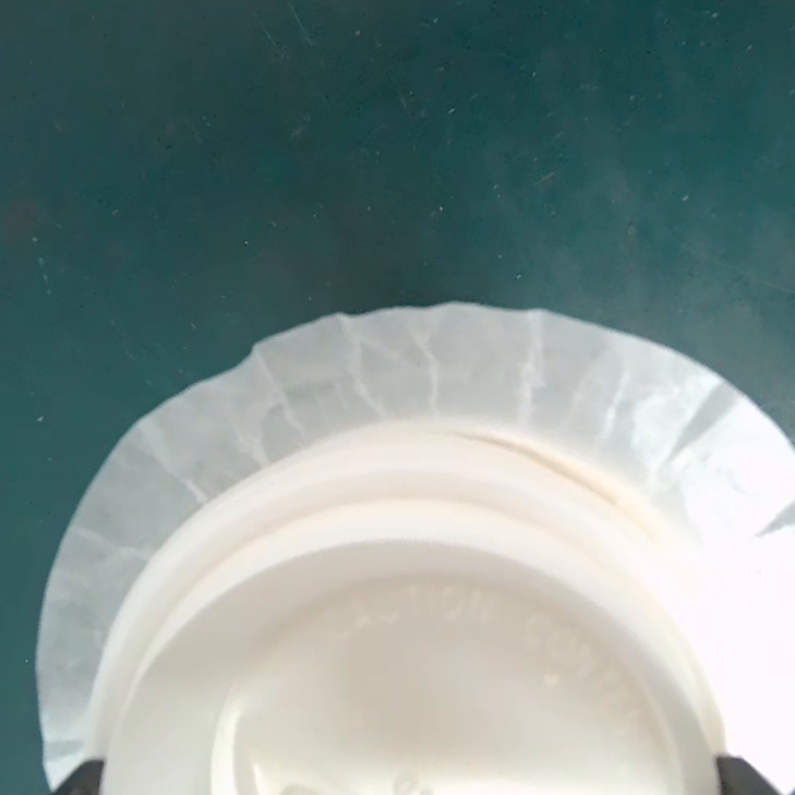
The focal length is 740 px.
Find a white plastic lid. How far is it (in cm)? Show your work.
Location: (408, 732)
Edge pixels: (101, 753), (721, 745)
Apparent size = √((721 − 101)² + (753 − 745)²) = 620 px
Physical size ≈ 8.4 cm
Distance = focal length × physical size ÷ apparent size = 740 × 8.4 ÷ 620 = 10.0 cm
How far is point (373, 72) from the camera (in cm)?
24.8
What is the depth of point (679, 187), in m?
0.249
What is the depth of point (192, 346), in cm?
27.2
